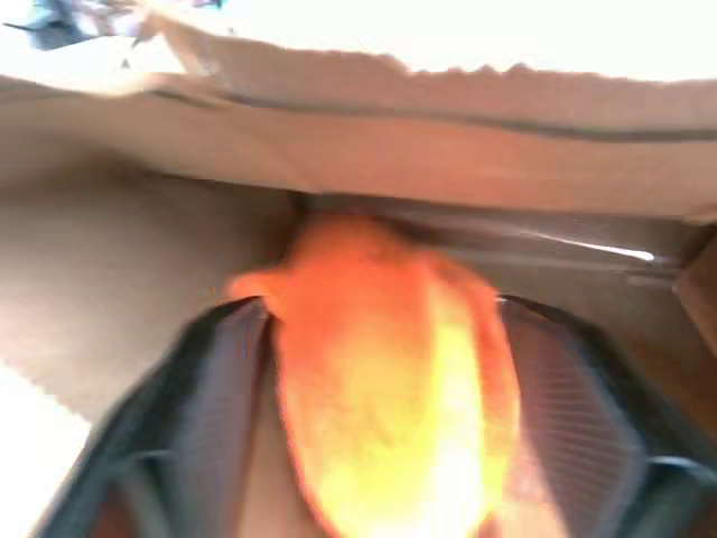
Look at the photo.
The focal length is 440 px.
Query: Compare the depth of point column 575, row 368 and point column 511, row 380; which is closer to the camera?
A) point column 575, row 368 B) point column 511, row 380
Result: A) point column 575, row 368
Query: Checking: how far is point column 493, row 432 from my camera right now?
A) 4.5cm B) 9.3cm
Result: B) 9.3cm
Query: Need depth of point column 333, row 405 from the camera.
A) 9.6cm B) 2.9cm C) 1.6cm D) 5.3cm
Result: A) 9.6cm
Query: Verify: point column 187, row 402 has smaller depth from the camera than point column 497, row 312.
A) Yes B) No
Result: A) Yes
Query: Estimate the camera's range to point column 216, row 328.
A) 3.8cm B) 15.9cm C) 7.8cm D) 1.9cm
Result: C) 7.8cm
